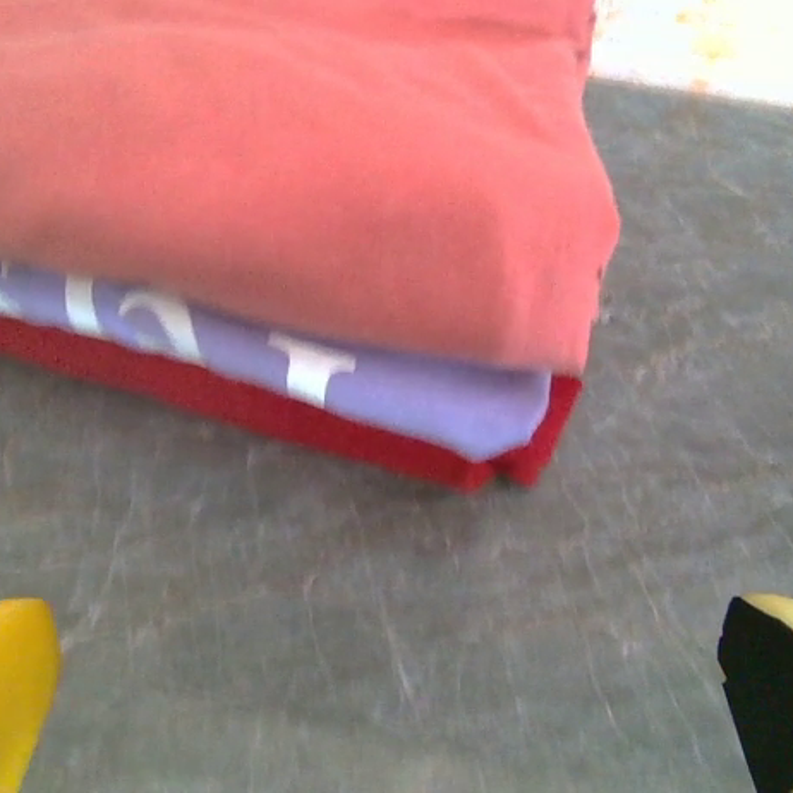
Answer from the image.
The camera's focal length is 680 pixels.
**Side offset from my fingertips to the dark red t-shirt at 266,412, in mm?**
Left by 36 mm

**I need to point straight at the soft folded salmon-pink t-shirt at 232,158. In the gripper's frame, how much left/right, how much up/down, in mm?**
Left by 36 mm, up by 51 mm

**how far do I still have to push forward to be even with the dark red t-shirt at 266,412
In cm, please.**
About 10.6 cm

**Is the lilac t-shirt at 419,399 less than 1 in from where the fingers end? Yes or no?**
No

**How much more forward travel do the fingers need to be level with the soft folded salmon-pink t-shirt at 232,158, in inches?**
About 3.6 in

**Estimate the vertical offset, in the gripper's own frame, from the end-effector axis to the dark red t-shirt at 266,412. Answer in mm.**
Down by 23 mm

